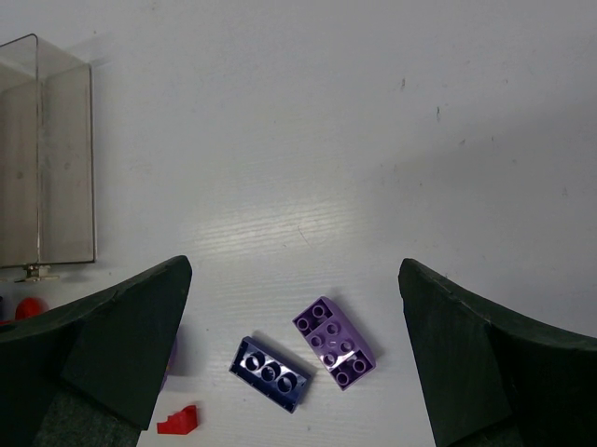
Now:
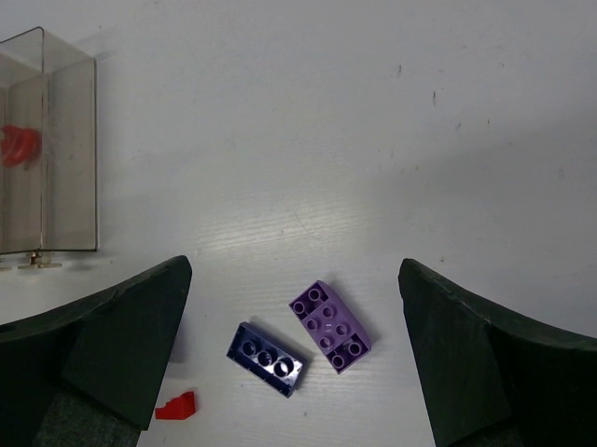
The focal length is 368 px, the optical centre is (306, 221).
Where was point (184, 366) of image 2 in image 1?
[185, 379]
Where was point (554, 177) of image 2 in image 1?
[559, 195]
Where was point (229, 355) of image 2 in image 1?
[231, 370]
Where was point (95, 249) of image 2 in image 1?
[93, 260]
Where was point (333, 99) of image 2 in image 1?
[336, 111]
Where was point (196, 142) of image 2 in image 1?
[195, 153]
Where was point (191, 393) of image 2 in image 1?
[193, 407]
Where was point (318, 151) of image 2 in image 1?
[321, 164]
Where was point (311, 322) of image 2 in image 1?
[315, 339]
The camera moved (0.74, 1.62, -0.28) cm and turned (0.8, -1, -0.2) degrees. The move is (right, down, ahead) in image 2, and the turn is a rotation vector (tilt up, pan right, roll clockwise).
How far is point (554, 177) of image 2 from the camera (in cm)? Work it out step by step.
In image 1: (559, 195)
Lens distortion: small
Corrected for the turn = (559, 195) rotated by (-0.8, 1, 0.2) degrees = (568, 201)
Shift in y = 201 - 177 = 24 px
Pixels from centre = 201 - 221 = -20 px
Depth = (focal length · move down - pixels from centre · move ahead) / shift = (368 · 1.62 - (-20) · (-0.28)) / 24 = (596.16 - 5.6) / 24 = 590.56 / 24 = 24.6 cm
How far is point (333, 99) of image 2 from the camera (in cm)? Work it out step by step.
In image 1: (336, 111)
Lens distortion: small
Corrected for the turn = (336, 111) rotated by (-0.8, 1, 0.2) degrees = (343, 117)
Shift in y = 117 - 99 = 18 px
Pixels from centre = 117 - 221 = -104 px
Depth = (focal length · move down - pixels from centre · move ahead) / shift = (368 · 1.62 - (-104) · (-0.28)) / 18 = (596.16 - 29.12) / 18 = 567.04 / 18 = 31.5 cm
